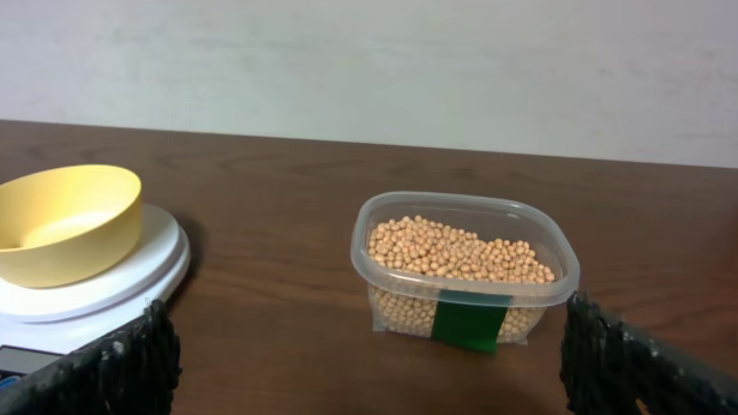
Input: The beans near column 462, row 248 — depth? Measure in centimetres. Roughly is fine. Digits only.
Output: 30
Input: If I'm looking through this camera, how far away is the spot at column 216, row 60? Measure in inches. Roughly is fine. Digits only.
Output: 22
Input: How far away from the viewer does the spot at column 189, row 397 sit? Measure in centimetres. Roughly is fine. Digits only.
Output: 25
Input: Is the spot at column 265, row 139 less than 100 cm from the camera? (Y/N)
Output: Y.
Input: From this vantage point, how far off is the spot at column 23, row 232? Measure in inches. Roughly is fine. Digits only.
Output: 12
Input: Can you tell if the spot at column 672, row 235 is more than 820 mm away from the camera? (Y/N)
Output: N.
